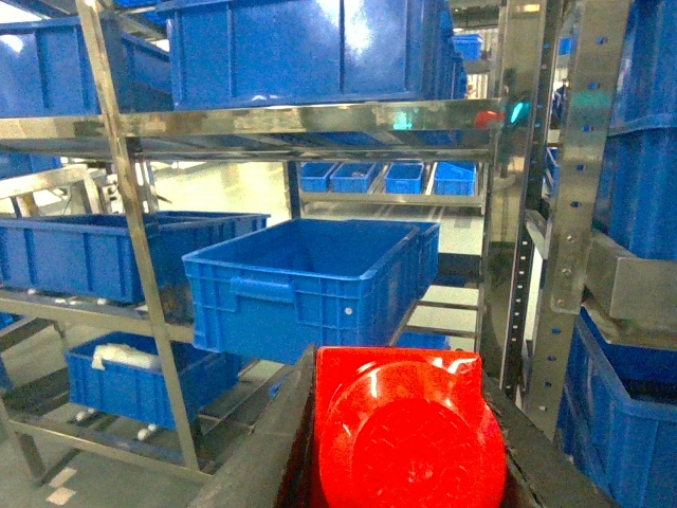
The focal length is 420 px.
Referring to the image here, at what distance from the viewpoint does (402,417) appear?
0.215 feet

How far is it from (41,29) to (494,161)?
89.1 centimetres

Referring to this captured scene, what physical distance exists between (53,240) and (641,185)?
1.18 m

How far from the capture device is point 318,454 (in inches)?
2.61

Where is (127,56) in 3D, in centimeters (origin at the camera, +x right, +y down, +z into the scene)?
(-41.8, -39.7, 80.4)

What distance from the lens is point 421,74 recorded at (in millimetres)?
628

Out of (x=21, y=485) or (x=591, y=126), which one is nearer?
(x=591, y=126)

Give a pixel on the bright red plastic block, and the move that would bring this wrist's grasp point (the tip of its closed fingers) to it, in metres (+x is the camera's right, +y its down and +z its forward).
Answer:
[407, 434], offset (0.000, 0.003, -0.036)

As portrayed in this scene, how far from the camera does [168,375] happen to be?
0.94 metres

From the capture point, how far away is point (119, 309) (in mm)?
960

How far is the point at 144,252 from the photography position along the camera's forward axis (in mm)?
828

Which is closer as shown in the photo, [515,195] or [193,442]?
[515,195]

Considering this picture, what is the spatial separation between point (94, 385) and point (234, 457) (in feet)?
4.67

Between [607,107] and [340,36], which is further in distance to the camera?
[340,36]

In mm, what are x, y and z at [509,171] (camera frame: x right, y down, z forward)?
(224, -127, 583)

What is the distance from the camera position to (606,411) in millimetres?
697

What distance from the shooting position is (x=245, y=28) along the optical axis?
0.69 meters
